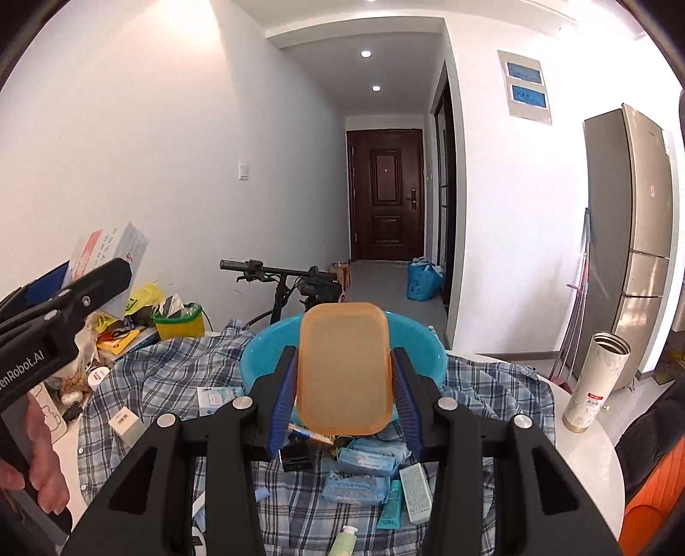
**Question:** Would you say pixel (342, 155) sits under 8.1 meters away from the camera? Return a boolean.
**Answer:** true

**Question:** Would you say pixel (356, 421) sits under 0.04 meters away from the camera? Return a boolean.
**Answer:** false

**Question:** Would you say pixel (192, 279) sits under 0.71 meters away from the camera? Return a boolean.
**Answer:** false

**Question:** Would you say pixel (224, 273) sits under 2 meters away from the camera? Return a boolean.
**Answer:** true

**Question:** Would you say pixel (453, 246) sits under 3.6 meters away from the camera? Return a boolean.
**Answer:** true

**Question:** Would you say pixel (224, 265) sits under 0.6 meters away from the camera? Return a boolean.
**Answer:** false

**Question:** Along the viewing direction, how far away is pixel (253, 160)? In m, please.
**Answer:** Its depth is about 1.44 meters.

